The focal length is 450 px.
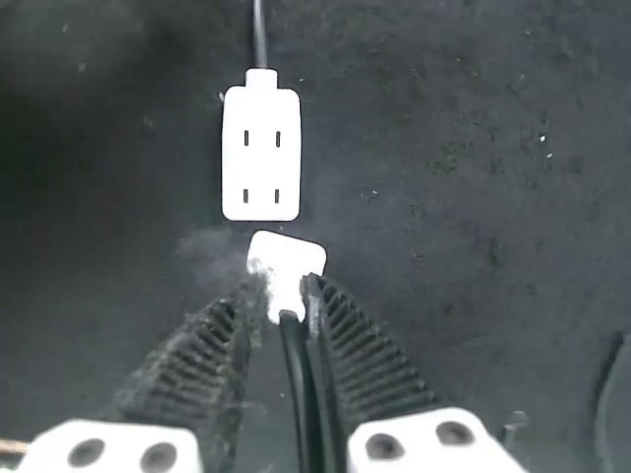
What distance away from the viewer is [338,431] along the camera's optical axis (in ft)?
0.268

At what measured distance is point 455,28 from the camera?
18.3 cm

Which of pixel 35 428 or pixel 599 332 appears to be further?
pixel 599 332

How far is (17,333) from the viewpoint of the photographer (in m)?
0.187

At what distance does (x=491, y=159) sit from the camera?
200 millimetres

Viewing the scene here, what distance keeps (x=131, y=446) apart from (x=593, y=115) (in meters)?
0.220

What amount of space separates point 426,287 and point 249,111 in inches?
4.48

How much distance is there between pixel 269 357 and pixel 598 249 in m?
0.167

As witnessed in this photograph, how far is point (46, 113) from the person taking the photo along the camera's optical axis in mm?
169

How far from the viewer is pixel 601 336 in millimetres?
232

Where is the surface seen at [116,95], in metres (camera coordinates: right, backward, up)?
(-0.074, -0.171, 0.051)

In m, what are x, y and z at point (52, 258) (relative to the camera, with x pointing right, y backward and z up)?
(-0.104, -0.182, -0.011)

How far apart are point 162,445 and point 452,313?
0.170 m

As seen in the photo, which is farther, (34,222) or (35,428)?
(35,428)

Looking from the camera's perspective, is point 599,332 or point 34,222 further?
point 599,332

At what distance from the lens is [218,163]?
18.3cm

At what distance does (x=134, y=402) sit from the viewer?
8.3cm

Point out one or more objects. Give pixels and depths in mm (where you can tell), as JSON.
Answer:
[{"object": "white plug", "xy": [285, 258]}, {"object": "outlet block", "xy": [260, 152], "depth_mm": 166}]
